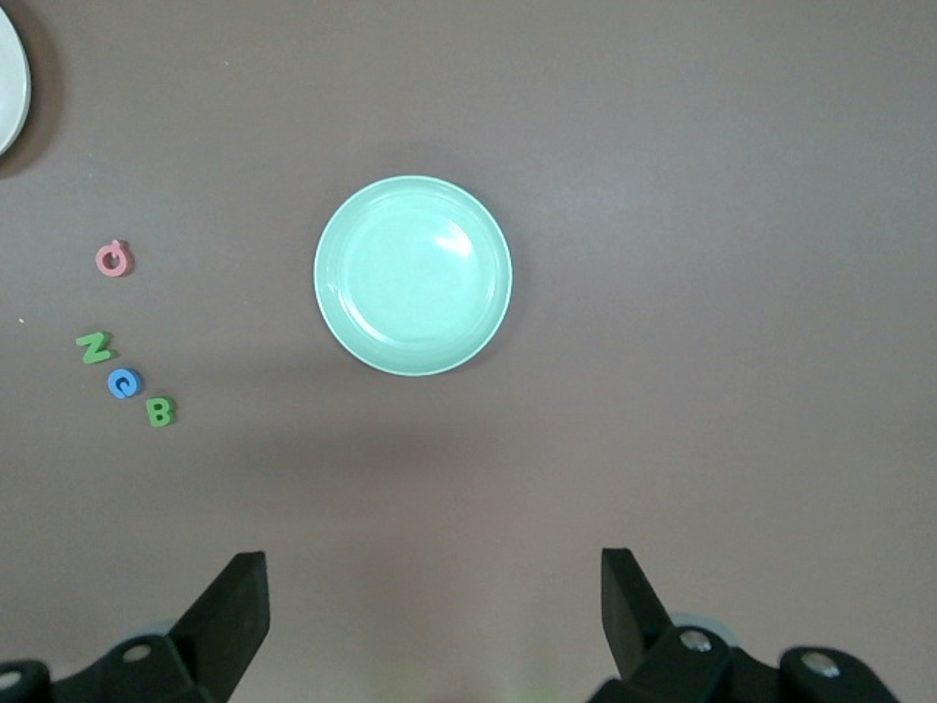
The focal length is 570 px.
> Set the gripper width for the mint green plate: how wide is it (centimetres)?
It's about 19.9 centimeters across.
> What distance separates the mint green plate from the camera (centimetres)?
Its depth is about 59.0 centimeters.
